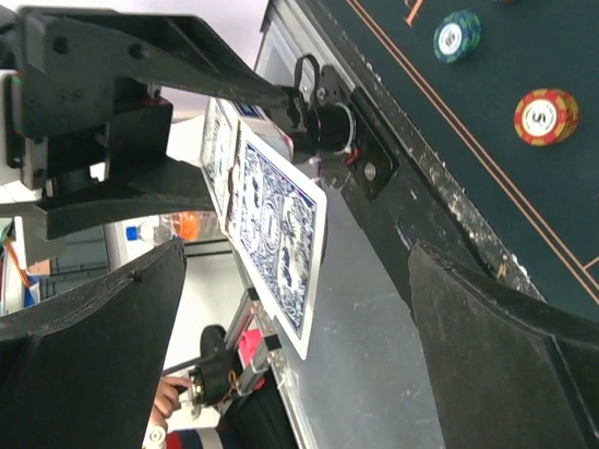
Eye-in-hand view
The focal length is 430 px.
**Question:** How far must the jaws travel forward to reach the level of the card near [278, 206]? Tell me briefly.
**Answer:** Estimated 23 mm.

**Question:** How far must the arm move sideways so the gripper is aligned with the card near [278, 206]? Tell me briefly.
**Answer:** Best guess: 7 mm to the left.

